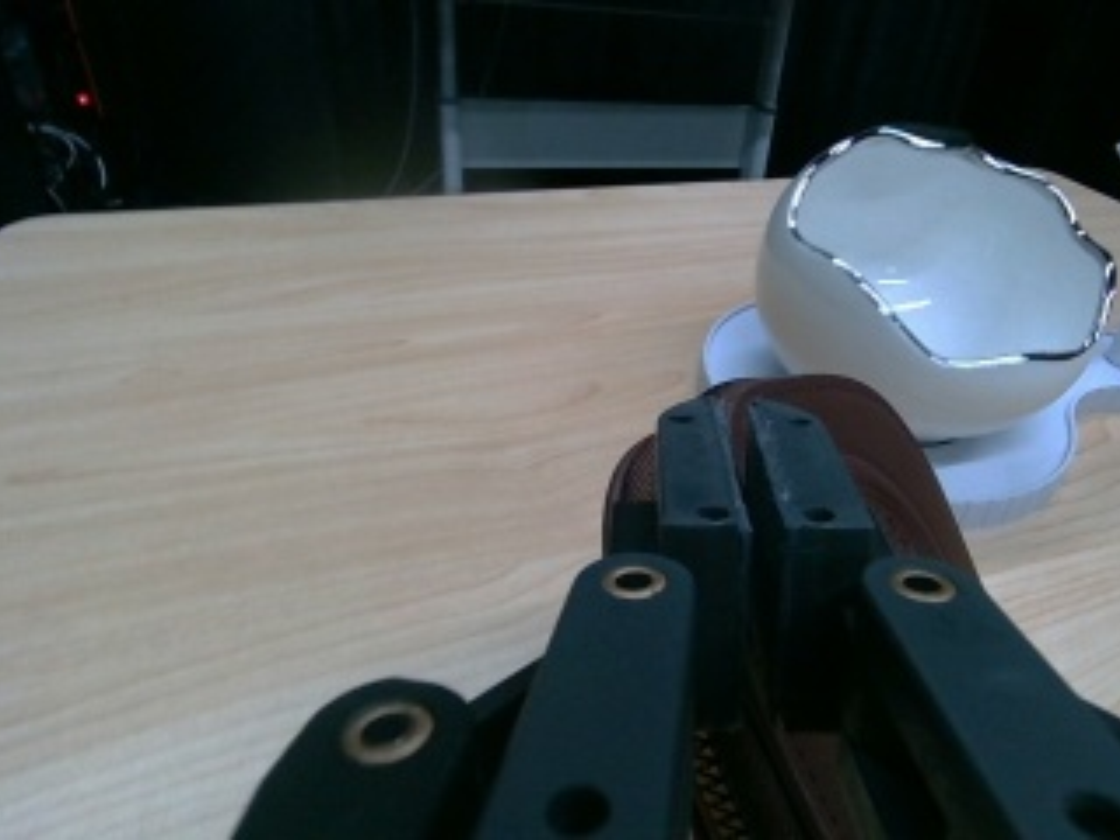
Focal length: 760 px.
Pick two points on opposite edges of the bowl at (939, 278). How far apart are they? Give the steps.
Real size ≈ 12.5 cm
Opposite edges: (777, 203), (1085, 362)
Apparent size = √((1085 - 777)² + (362 - 203)²) = 347 px
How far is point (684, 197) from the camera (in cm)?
55.0
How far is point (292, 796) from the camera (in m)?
0.05
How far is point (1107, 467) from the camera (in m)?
0.34
